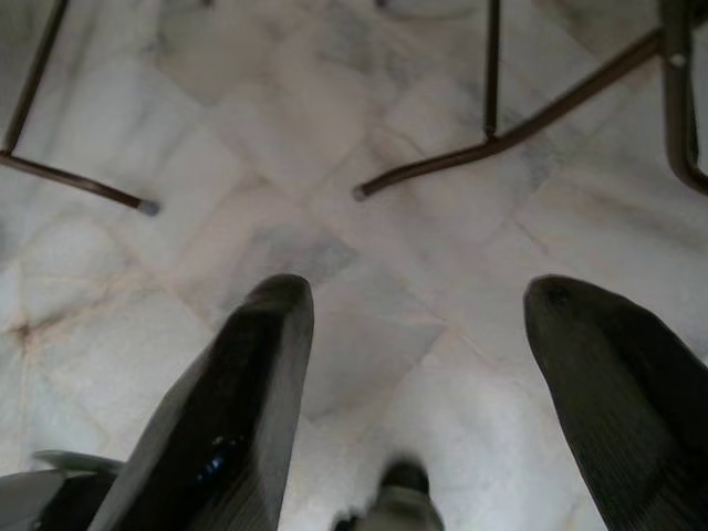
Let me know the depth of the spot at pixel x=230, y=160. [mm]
821
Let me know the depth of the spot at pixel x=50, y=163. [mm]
865
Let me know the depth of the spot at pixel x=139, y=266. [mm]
778
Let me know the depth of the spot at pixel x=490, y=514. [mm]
589
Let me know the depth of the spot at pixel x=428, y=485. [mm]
608
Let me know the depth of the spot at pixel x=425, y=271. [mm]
692
